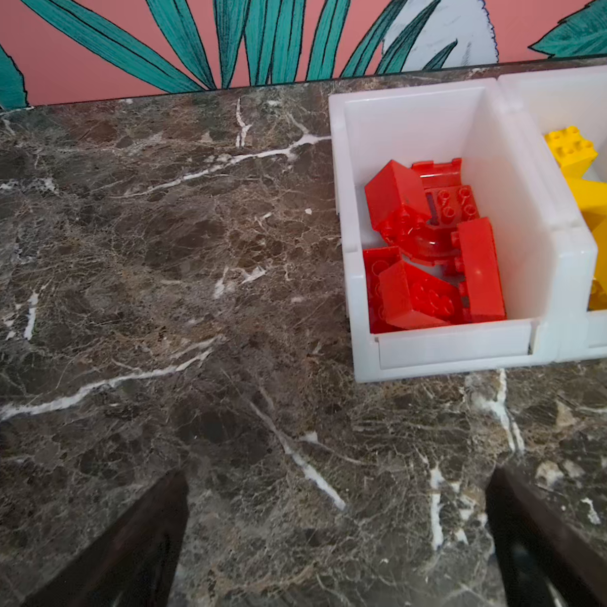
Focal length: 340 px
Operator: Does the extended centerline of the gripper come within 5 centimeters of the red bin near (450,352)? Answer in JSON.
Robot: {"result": false}
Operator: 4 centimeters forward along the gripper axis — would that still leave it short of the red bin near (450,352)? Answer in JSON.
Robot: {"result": true}
